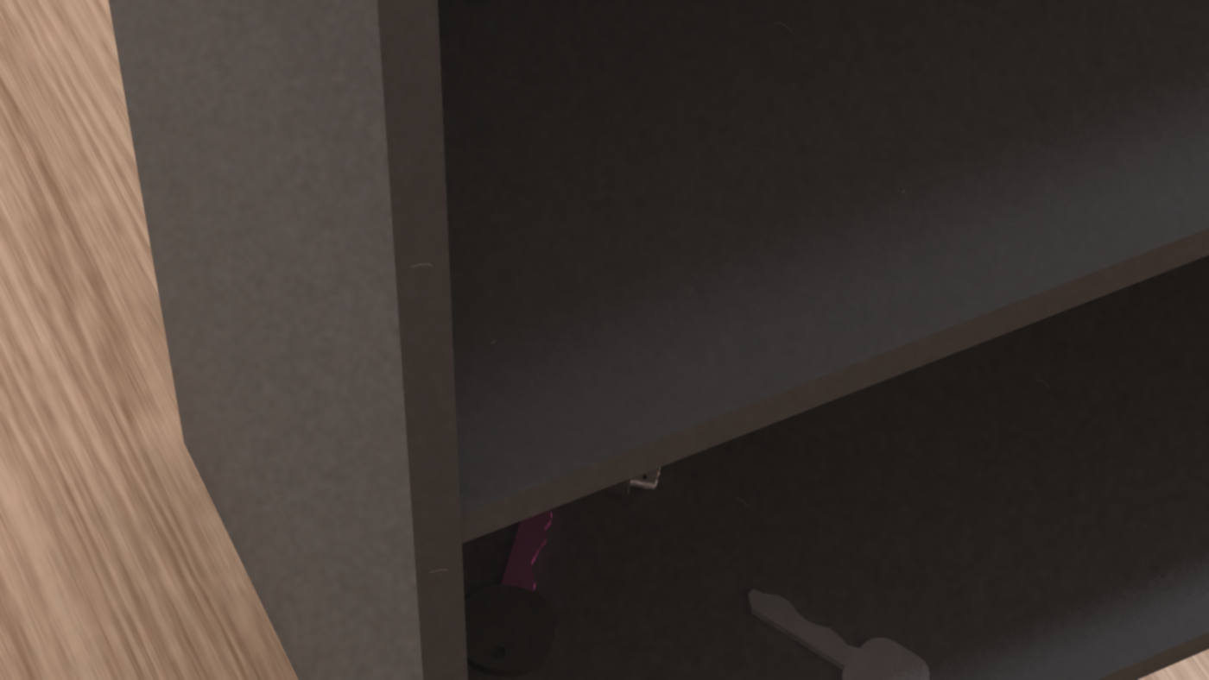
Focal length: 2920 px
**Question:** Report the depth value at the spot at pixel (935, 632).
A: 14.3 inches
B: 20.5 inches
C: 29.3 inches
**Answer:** C: 29.3 inches

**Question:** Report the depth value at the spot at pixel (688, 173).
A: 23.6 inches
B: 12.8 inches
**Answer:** A: 23.6 inches

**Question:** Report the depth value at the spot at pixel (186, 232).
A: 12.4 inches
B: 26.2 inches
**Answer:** B: 26.2 inches

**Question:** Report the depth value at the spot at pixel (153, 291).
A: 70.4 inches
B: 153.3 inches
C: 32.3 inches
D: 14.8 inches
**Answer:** C: 32.3 inches

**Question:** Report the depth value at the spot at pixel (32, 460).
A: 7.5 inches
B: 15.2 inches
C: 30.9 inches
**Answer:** C: 30.9 inches

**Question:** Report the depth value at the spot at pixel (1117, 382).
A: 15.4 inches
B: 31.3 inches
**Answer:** B: 31.3 inches

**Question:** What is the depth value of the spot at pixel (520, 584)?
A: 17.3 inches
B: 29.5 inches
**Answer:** B: 29.5 inches

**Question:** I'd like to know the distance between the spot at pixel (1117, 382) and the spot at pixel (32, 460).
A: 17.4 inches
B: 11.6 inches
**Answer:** B: 11.6 inches

